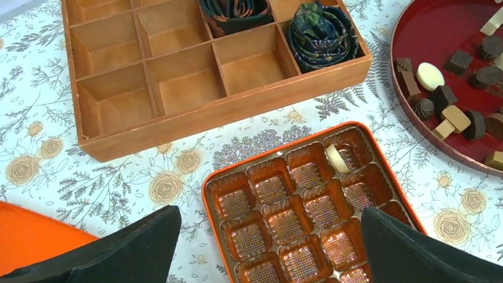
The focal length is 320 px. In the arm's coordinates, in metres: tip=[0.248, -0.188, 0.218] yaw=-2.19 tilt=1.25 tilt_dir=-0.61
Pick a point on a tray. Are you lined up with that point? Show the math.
Tray: at (286, 204)
Going straight down, the gripper lands at: (277, 255)
Error right in the picture ≈ 0.009 m
Error up in the picture ≈ 0.055 m
Picture right, in the arm's axes = (cos(yaw), sin(yaw)) = (cos(-2.19), sin(-2.19)) = (-0.580, -0.814)
Picture up, in the arm's axes = (-sin(yaw), cos(yaw)) = (0.814, -0.580)
Move = error right × picture right + error up × picture up = 0.009 × (-0.580, -0.814) + 0.055 × (0.814, -0.580) = (0.040, -0.039) m
Target = tip + move = (0.248, -0.188) + (0.040, -0.039) = (0.288, -0.227) m
Length of the move = √(0.040² + (-0.039)²) = 0.056 m
Lined up (within 0.02 m)? 0.056 ≥ 0.02, so no
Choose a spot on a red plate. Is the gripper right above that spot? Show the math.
Red plate: at (442, 21)
Going straight down, the gripper lands at: (277, 255)
Error right in the picture ≈ 0.232 m
Error up in the picture ≈ 0.321 m
Picture right, in the arm's axes = (cos(yaw), sin(yaw)) = (cos(-2.19), sin(-2.19)) = (-0.580, -0.814)
Picture up, in the arm's axes = (-sin(yaw), cos(yaw)) = (0.814, -0.580)
Move = error right × picture right + error up × picture up = 0.232 × (-0.580, -0.814) + 0.321 × (0.814, -0.580) = (0.127, -0.375) m
Target = tip + move = (0.248, -0.188) + (0.127, -0.375) = (0.375, -0.563) m
Length of the move = √(0.127² + (-0.375)²) = 0.396 m
Lined up (within 0.02 m)? 0.396 ≥ 0.02, so no
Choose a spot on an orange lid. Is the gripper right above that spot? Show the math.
Orange lid: at (9, 237)
Going straight down, the gripper lands at: (277, 255)
Error right in the picture ≈ -0.301 m
Error up in the picture ≈ 0.024 m
Picture right, in the arm's axes = (cos(yaw), sin(yaw)) = (cos(-2.19), sin(-2.19)) = (-0.580, -0.814)
Picture up, in the arm's axes = (-sin(yaw), cos(yaw)) = (0.814, -0.580)
Move = error right × picture right + error up × picture up = -0.301 × (-0.580, -0.814) + 0.024 × (0.814, -0.580) = (0.194, 0.231) m
Target = tip + move = (0.248, -0.188) + (0.194, 0.231) = (0.442, 0.043) m
Length of the move = √(0.194² + 0.231²) = 0.302 m
Lined up (within 0.02 m)? 0.302 ≥ 0.02, so no
